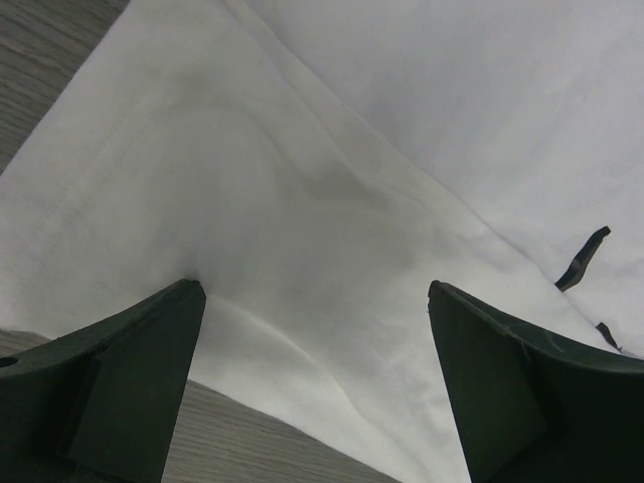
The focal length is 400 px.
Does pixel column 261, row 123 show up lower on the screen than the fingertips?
No
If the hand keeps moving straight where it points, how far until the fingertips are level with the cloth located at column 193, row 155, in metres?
0.03
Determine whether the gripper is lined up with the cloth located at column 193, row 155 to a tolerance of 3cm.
No
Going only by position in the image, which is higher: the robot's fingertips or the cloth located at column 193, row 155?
The cloth located at column 193, row 155
